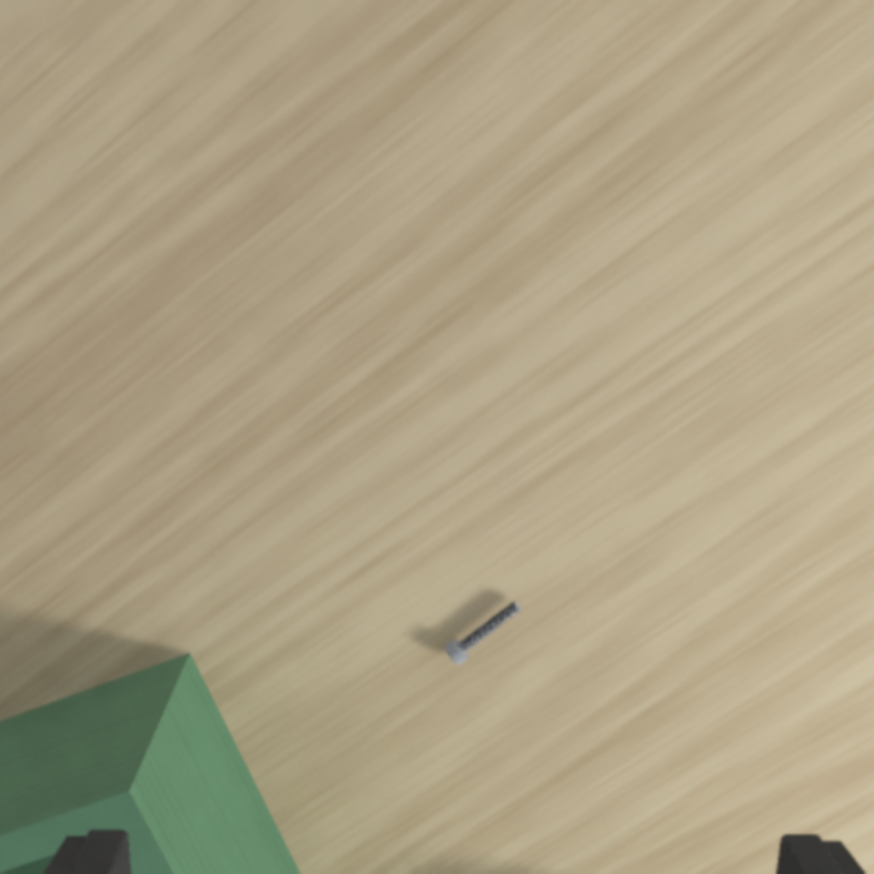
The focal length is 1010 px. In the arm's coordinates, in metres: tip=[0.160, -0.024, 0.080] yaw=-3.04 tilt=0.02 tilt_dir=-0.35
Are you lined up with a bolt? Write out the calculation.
Bolt: pixel (479, 634)
Going straight down, the gripper lands at: (440, 631)
Offset right in the picture ~ 0.009 m
Offset up in the picture ~ 0.001 m
Picture right, in the arm's axes = (cos(yaw), sin(yaw)) = (cos(-3.04), sin(-3.04)) = (-0.995, -0.101)
Picture up, in the arm's axes = (-sin(yaw), cos(yaw)) = (0.101, -0.995)
Move = offset right * picture right + offset up * picture up = 0.009 * (-0.995, -0.101) + 0.001 * (0.101, -0.995) = (-0.009, -0.002) m
Target = tip + move = (0.160, -0.024) + (-0.009, -0.002) = (0.151, -0.026) m
Distance to move = sqrt((-0.009)**2 + (-0.002)**2) = 0.009 m
Lined up (within 0.02 m)? 0.009 < 0.02, so yes
